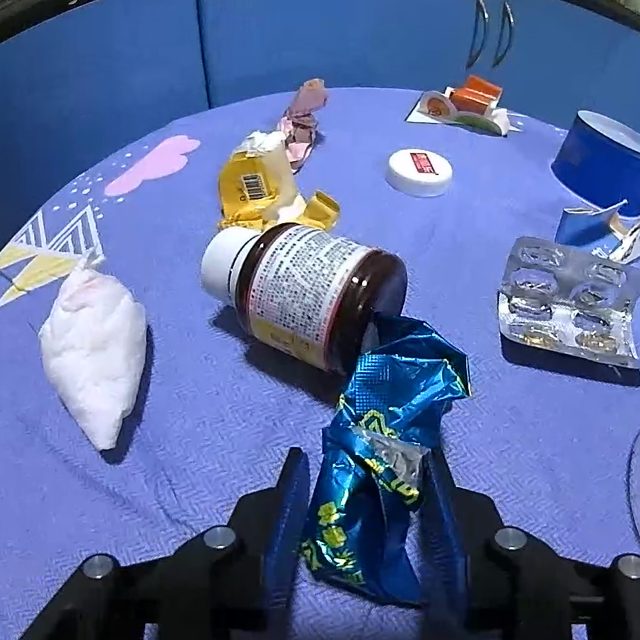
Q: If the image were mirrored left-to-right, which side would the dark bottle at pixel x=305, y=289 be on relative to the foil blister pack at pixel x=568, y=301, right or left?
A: right
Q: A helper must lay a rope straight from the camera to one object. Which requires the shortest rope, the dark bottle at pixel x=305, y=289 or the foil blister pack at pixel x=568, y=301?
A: the dark bottle
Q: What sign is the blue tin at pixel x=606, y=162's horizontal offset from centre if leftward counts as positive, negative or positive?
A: negative
